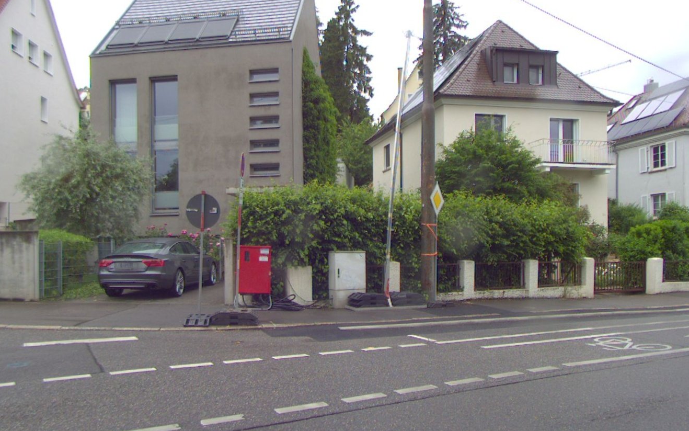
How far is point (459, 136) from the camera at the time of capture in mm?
20213

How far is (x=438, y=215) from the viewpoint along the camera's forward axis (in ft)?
43.7

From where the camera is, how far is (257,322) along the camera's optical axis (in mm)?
8639

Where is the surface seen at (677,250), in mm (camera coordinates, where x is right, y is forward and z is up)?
(11842, 19376, -1240)

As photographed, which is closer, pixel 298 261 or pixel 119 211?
pixel 298 261

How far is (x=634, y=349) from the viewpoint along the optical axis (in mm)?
7705

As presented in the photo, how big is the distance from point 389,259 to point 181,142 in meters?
10.1

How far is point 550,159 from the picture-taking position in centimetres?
2466

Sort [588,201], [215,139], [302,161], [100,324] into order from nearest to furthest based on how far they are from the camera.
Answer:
[100,324] → [215,139] → [302,161] → [588,201]

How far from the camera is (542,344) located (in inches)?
309

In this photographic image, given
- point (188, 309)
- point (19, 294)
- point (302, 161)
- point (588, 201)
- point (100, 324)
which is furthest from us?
point (588, 201)

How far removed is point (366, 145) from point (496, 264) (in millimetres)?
26228

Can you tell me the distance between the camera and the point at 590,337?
8.71 meters

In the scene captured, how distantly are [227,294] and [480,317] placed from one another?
5.31 metres

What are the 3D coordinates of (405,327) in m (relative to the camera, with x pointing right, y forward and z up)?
(1.07, 9.22, -1.92)

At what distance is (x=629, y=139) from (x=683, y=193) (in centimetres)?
509

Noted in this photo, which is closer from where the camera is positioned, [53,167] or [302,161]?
[53,167]

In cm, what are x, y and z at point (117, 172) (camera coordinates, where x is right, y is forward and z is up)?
(-665, 1469, 121)

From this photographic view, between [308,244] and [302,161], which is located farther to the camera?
[302,161]

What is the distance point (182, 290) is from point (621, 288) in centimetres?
1535

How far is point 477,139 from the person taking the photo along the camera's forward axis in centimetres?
2033

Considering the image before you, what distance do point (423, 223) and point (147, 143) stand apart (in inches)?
453

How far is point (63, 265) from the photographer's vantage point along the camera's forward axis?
488 inches
